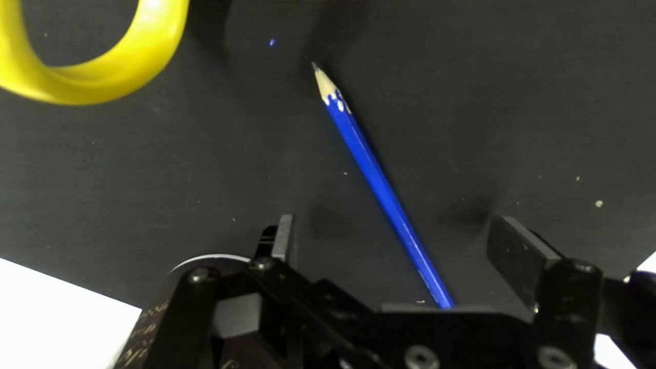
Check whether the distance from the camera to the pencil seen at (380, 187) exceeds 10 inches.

No.

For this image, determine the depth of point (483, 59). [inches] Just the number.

5.2

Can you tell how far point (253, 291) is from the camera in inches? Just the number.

4.3

